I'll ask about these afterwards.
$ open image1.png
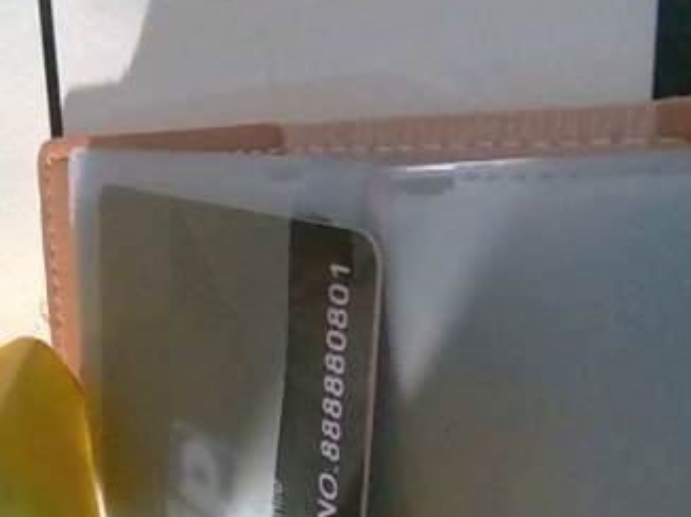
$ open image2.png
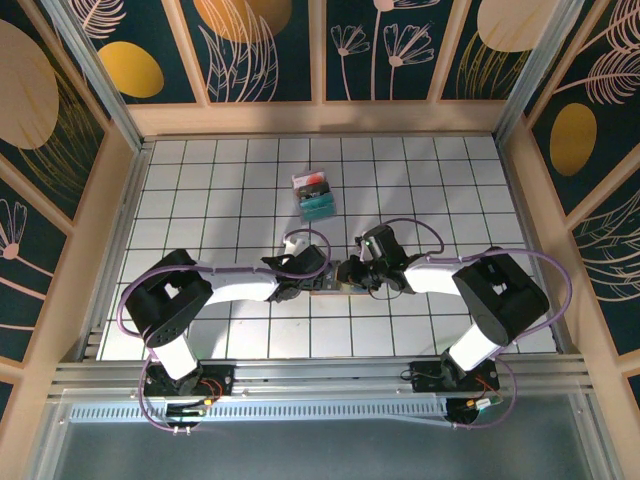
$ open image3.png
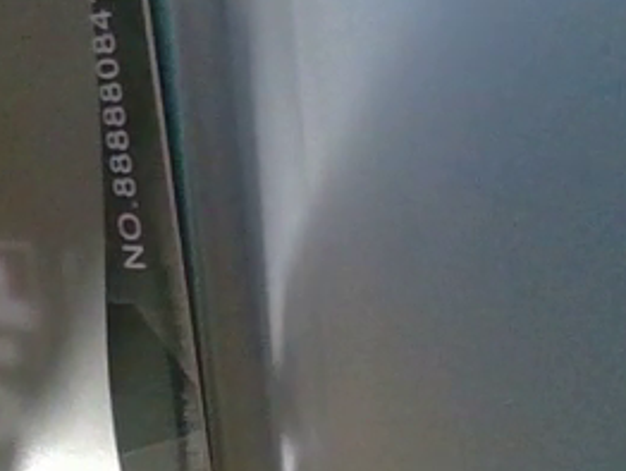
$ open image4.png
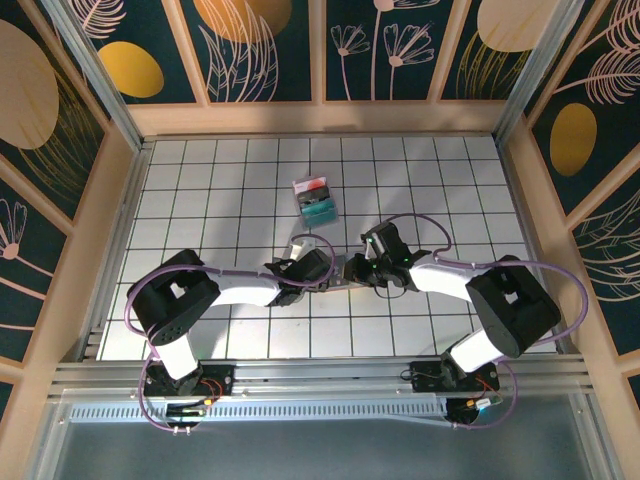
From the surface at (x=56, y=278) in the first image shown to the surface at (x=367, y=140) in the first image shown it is 2.8 inches.
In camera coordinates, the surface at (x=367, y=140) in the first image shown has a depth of 3.7 inches.
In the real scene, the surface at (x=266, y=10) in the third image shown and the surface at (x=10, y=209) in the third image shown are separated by 1.5 inches, point to point.
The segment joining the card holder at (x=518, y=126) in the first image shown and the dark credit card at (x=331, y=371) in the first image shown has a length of 1.2 inches.
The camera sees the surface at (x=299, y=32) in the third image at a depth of 3.5 inches.
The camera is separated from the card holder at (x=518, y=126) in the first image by 3.2 inches.
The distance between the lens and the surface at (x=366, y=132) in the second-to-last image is 3.4 inches.
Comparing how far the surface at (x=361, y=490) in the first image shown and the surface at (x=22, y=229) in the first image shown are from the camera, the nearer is the surface at (x=361, y=490) in the first image shown.
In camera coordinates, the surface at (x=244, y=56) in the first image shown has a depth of 4.2 inches.
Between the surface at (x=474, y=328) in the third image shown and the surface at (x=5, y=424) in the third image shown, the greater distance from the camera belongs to the surface at (x=5, y=424) in the third image shown.
